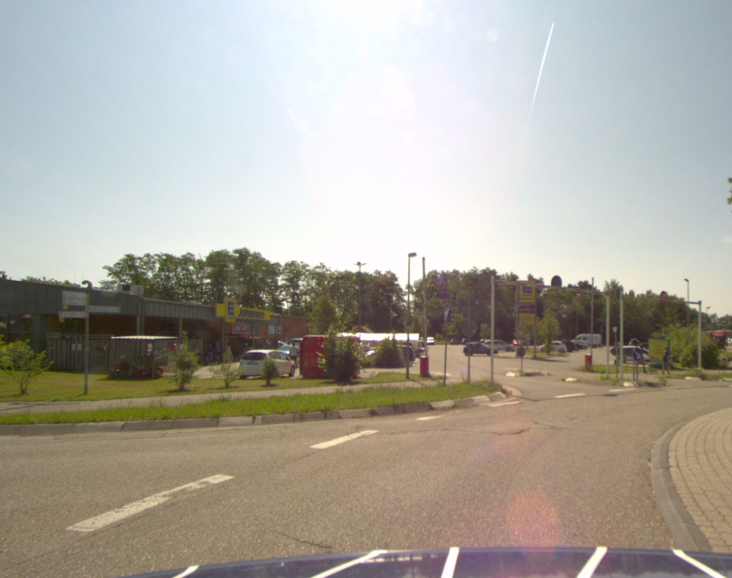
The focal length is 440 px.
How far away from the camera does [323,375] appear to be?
22797mm

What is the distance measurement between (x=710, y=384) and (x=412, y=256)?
15.1 meters

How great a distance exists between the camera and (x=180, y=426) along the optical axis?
9.08m

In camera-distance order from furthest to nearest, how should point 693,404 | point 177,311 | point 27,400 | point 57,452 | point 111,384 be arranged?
point 177,311 > point 111,384 > point 27,400 > point 693,404 > point 57,452

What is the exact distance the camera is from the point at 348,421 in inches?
375

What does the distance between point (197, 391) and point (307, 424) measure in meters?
9.20

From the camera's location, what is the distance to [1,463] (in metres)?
7.22

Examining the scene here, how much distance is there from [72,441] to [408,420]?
19.9ft

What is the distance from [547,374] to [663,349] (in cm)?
1279

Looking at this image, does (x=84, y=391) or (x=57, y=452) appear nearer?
(x=57, y=452)

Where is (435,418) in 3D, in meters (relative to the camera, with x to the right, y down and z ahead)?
(1.64, 2.98, 9.66)

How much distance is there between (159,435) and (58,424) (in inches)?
77.9

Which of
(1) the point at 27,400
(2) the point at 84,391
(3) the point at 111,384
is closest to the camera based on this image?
(1) the point at 27,400

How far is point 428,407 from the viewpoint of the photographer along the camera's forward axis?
34.4ft

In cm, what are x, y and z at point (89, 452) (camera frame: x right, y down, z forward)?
(-419, 262, 770)

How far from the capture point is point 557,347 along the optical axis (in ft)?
168

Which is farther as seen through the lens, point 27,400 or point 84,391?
point 84,391

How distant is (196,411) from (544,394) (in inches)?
406

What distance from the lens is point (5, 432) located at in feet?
29.3

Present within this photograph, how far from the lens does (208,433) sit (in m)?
8.88

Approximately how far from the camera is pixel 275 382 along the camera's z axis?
20.9 metres

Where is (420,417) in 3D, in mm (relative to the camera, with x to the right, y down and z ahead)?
(1367, 3049, 10027)

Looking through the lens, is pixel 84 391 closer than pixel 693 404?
No
